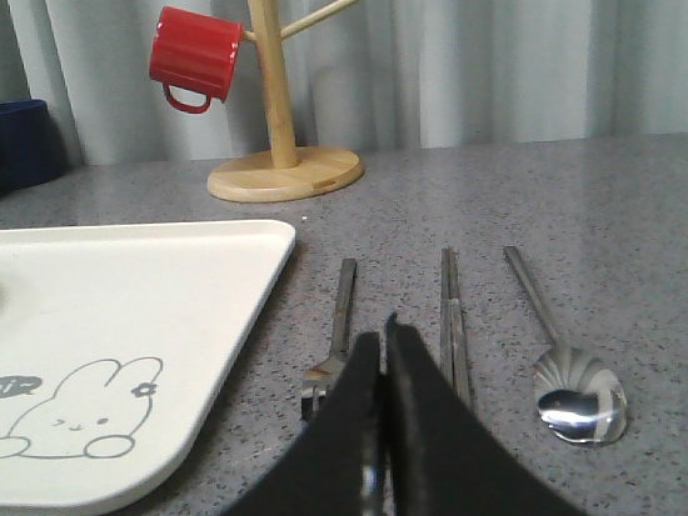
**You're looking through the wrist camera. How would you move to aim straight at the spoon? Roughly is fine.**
Adjust 0.08 meters right and 0.09 meters down.

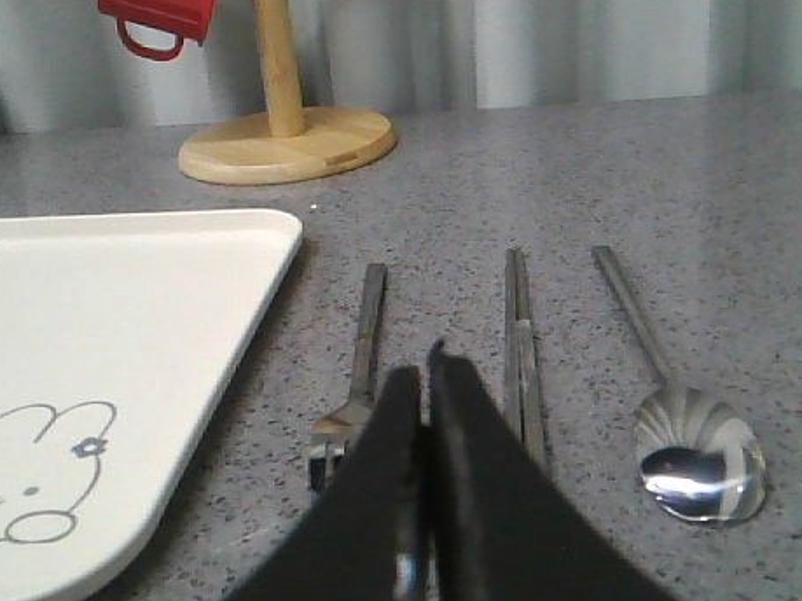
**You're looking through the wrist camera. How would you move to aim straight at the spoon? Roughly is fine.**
Adjust 0.08 meters right and 0.09 meters down.

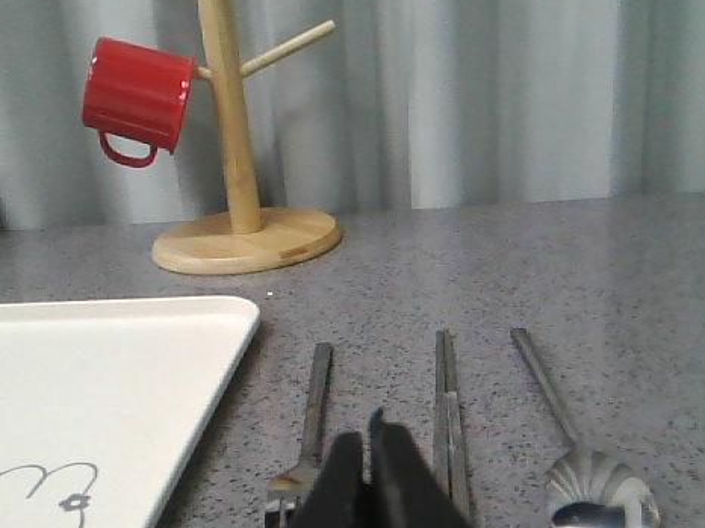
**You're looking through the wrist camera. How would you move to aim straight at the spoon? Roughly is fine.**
Adjust 0.08 meters right and 0.09 meters down.

